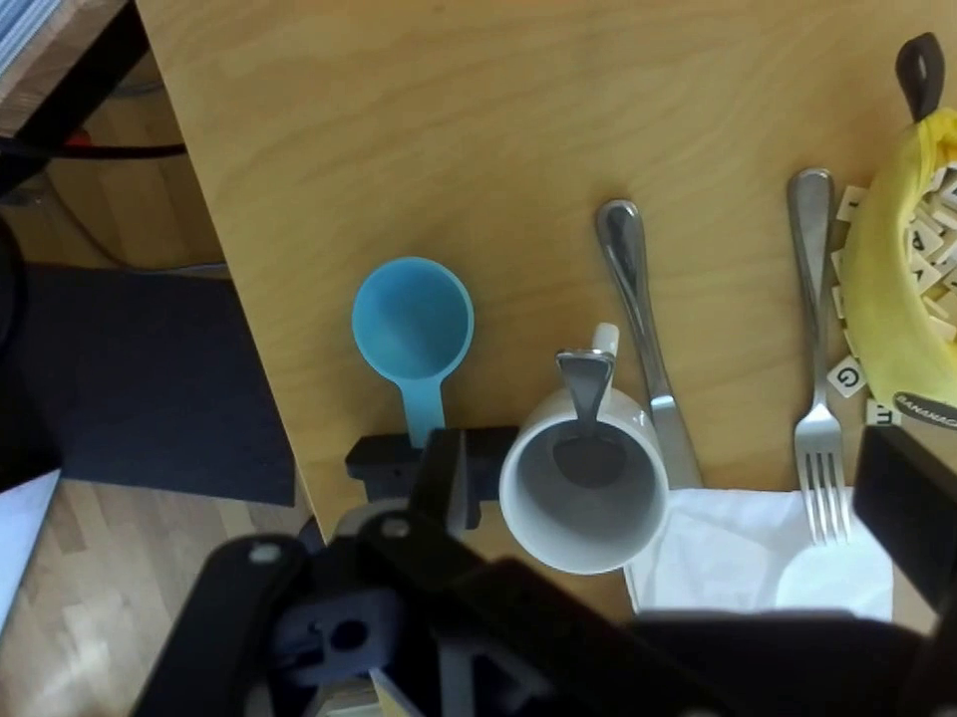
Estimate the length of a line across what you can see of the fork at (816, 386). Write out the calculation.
Real size ≈ 21.6 cm
Edges: (805, 170), (825, 541)
Size in the image = √((825 − 805)² + (541 − 170)²) = 372 px
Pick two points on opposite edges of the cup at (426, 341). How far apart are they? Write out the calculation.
Real size ≈ 6.6 cm
Edges: (376, 370), (473, 316)
Size in the image = √((473 − 376)² + (370 − 316)²) = 111 px
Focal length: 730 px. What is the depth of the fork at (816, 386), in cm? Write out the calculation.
Depth = focal length × real size ÷ size in the image = 730 × 21.6 ÷ 372 = 42.4 cm
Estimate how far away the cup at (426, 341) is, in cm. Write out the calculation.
Depth = focal length × real size ÷ size in the image = 730 × 6.6 ÷ 111 = 43.4 cm
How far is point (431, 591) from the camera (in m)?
0.095
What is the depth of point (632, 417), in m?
0.370
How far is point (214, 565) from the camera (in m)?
0.105
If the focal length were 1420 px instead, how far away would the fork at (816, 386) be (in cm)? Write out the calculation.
Depth = focal length × real size ÷ size in the image = 1420 × 21.6 ÷ 372 = 82.5 cm
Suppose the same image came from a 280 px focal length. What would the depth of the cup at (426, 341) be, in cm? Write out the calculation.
Depth = focal length × real size ÷ size in the image = 280 × 6.6 ÷ 111 = 16.6 cm
